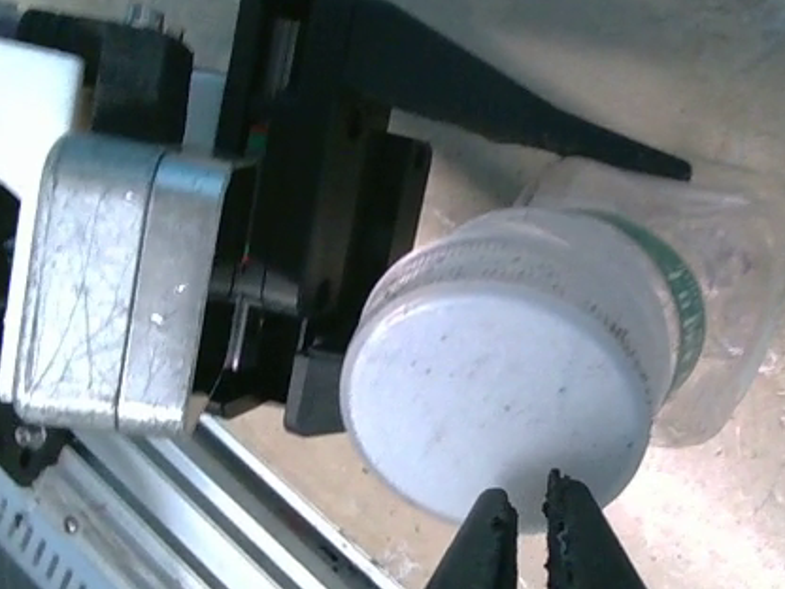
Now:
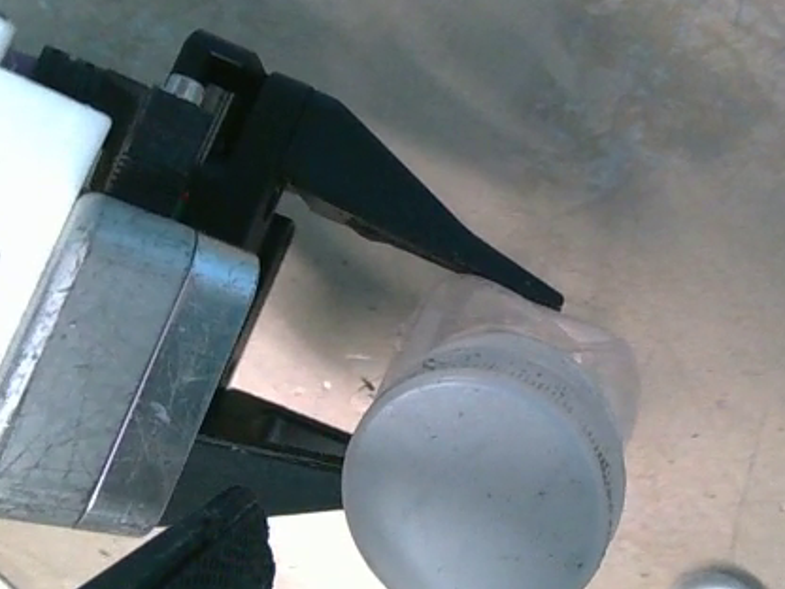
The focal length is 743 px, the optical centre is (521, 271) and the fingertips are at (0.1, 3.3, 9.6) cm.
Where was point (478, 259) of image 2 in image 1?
[575, 138]
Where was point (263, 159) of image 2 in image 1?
[323, 78]
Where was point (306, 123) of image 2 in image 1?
[357, 32]
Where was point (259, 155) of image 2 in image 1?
[319, 75]
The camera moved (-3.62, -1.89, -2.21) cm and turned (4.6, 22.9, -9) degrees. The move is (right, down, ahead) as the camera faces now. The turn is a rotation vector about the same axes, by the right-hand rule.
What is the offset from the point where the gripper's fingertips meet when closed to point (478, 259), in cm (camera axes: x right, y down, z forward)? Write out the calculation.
Same point in image 1: (575, 138)
Lens distortion: small
With the camera's turn undone = (575, 138) rotated by (-4.6, -22.9, 9) degrees = (288, 181)
Parallax in x = 288 - 478 = -190 px
Pixels from centre = 288 - 521 = -233 px
Depth = (focal length · move right - pixels from centre · move ahead) / parallax = (743 · (-3.62) - (-233) · (-2.21)) / (-190) = (-2689.66 - 514.93) / (-190) = -3204.59 / (-190) = 16.9 cm
Right of the camera = (x - centre x) · depth / focal length = (478 - 521) · 16.9 / 743 = -1.0 cm
Down from the camera = (y - centre y) · depth / focal length = (259 - 271) · 16.9 / 743 = -0.3 cm
Offset = (right, down, depth) - fingertips = (-1.0, -0.3, 16.9) - (0.1, 3.3, 9.6) = (-1.1, -3.6, 7.3) cm
Between the fingers? no
